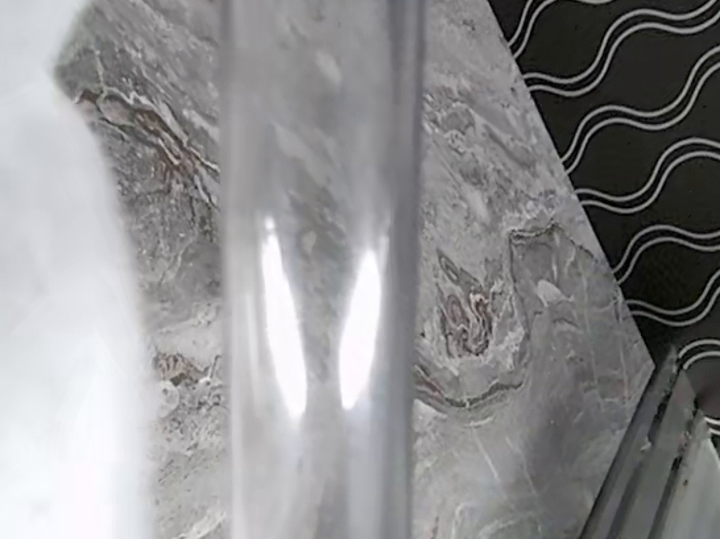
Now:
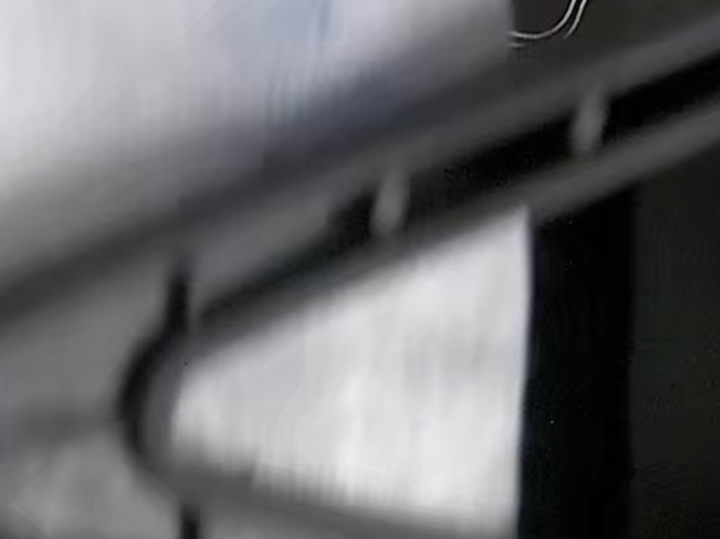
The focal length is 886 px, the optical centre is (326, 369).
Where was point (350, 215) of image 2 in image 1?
moved
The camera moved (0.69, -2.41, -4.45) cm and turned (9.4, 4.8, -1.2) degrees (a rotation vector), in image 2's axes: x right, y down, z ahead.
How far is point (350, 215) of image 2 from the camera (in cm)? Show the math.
In image 1: it moved, so can't triangulate
Estimated depth ≈ 6.1 cm
